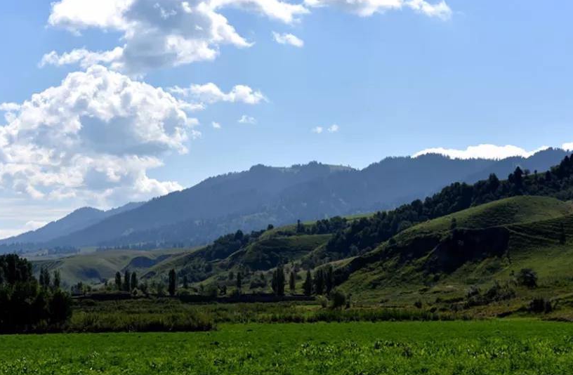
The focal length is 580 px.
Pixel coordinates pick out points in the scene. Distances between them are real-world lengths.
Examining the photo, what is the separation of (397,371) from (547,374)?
7.51 metres

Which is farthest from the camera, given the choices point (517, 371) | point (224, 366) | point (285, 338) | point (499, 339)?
point (285, 338)

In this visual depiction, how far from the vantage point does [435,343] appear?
45.5 meters

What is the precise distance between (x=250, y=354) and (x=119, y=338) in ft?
136

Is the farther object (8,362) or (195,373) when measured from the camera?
(8,362)

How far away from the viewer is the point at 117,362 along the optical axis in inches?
1548

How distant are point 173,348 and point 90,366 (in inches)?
543

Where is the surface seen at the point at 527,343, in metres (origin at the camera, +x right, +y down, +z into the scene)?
(17.04, 11.11, 41.01)

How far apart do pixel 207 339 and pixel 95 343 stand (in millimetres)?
12963

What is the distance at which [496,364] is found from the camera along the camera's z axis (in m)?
31.7

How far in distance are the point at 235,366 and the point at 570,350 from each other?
21.0 meters

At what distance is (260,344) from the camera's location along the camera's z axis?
53755mm

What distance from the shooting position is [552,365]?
30.1 meters

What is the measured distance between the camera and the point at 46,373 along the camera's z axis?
35162mm

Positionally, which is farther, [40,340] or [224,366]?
[40,340]

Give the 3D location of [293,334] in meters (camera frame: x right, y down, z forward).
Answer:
(0.95, 19.34, 75.61)

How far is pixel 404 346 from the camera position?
4282 cm

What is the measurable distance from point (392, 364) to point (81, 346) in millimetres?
40786

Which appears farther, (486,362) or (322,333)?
(322,333)

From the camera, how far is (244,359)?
39443mm

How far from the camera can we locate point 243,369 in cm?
3400

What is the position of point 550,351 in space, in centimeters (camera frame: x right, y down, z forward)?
(1645, 1024, 3602)

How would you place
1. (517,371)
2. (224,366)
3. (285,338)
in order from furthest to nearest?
(285,338) > (224,366) > (517,371)
